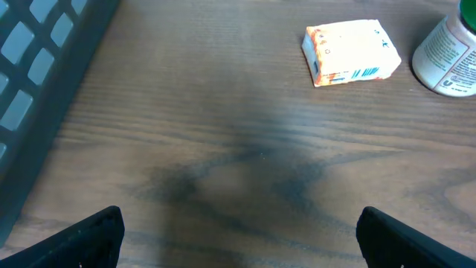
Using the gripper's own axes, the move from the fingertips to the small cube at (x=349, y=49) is 97 millimeters to the right, 47 millimeters up and 150 millimeters forward.
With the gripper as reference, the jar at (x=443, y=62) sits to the right.
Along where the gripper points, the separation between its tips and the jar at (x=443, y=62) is 141 millimeters.
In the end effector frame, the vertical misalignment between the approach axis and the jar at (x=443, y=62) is 38 millimeters up.
